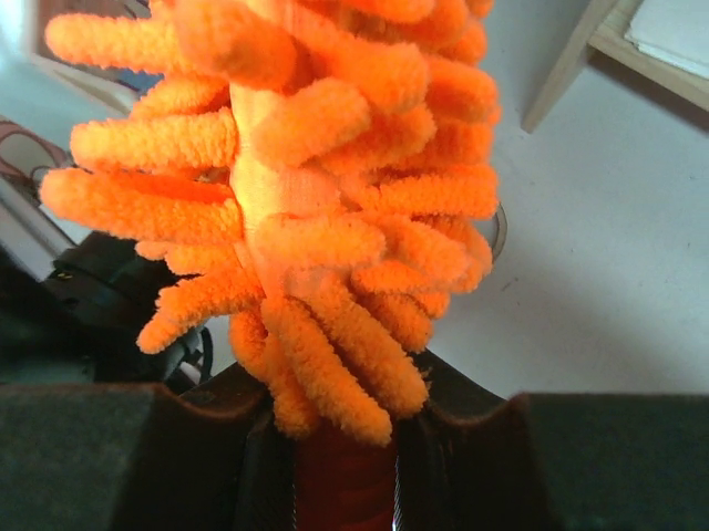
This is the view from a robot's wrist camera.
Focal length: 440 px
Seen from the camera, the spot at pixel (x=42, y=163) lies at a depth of 450 millimetres.
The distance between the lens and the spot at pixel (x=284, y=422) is 75 millimetres.
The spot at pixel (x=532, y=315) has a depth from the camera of 356 millimetres.
